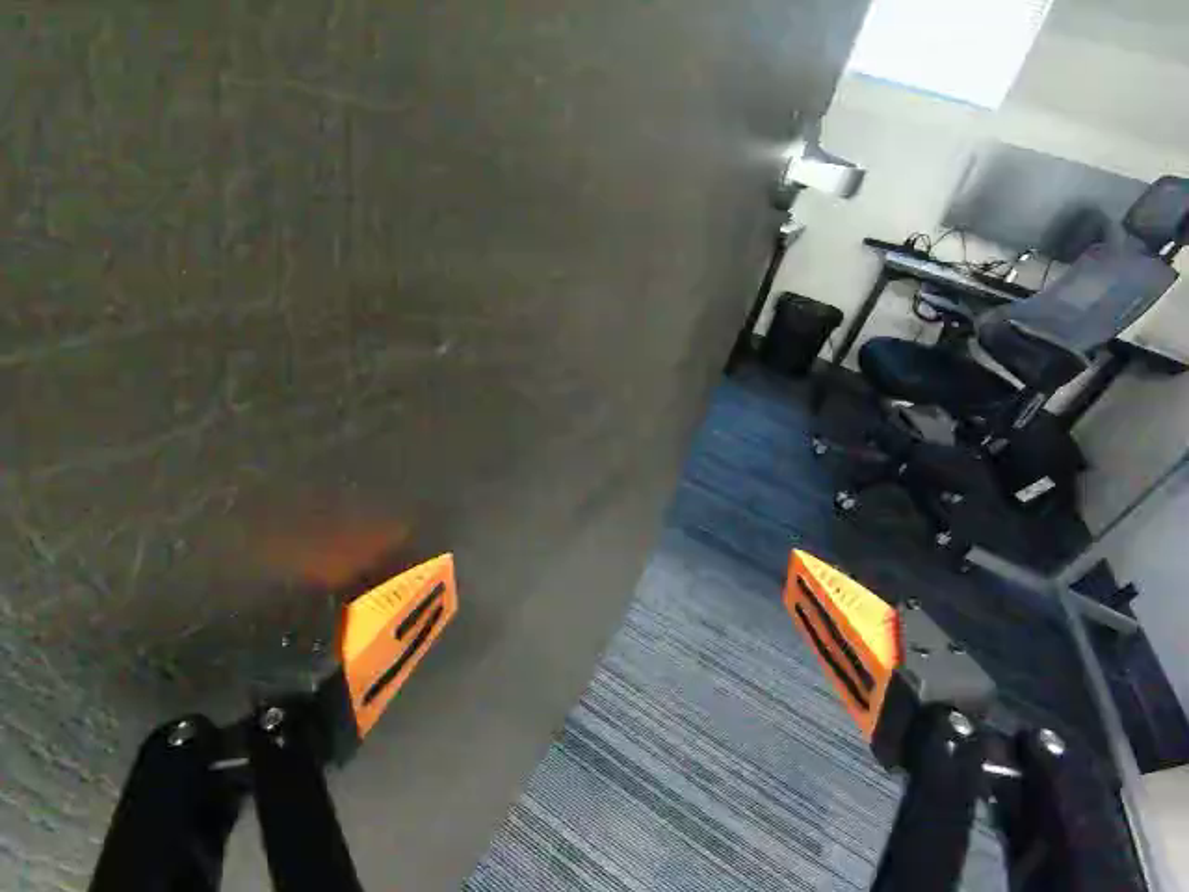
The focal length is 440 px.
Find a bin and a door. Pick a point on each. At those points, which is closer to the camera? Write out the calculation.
Bin: at (799, 333), depth ~ 250.2 cm
Door: at (374, 244), depth ~ 10.6 cm
Depths: 10.6 < 250.2
Closer to the camera: door
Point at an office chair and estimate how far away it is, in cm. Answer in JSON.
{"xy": [1013, 355], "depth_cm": 143.0}
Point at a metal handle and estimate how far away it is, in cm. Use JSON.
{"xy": [822, 177], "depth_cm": 38.8}
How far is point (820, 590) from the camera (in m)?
0.154
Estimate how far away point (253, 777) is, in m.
0.092
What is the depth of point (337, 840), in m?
0.082
